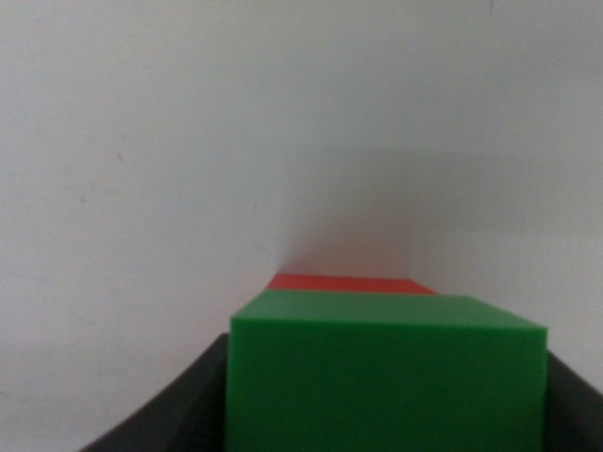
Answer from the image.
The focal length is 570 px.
Tell which is farther away: the green cube at 386,369 or the spot at 411,70. -> The spot at 411,70
Would you say the spot at 410,96 lies more than 0.4 m from where the camera is? -> No
Would you say the red cube at 352,283 or the spot at 429,338 is farther from the camera? -> The red cube at 352,283
What's the distance from my viewpoint to the spot at 219,298? -> 0.202 m
the camera and the spot at 53,306 less than 0.1 m apart? -> No
Camera distance of the spot at 357,75? -> 0.201 m
How far does the spot at 416,283 lie from the point of view of this shot? -> 0.201 m
